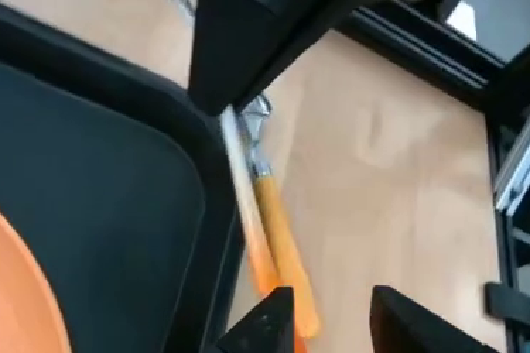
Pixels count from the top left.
What side-to-side motion aligns the claw with the tray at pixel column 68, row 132?
Answer:
Approximately 122 mm left.
Determine the axial distance between the fingertips and the tray.
Answer:
About 139 mm, forward only.
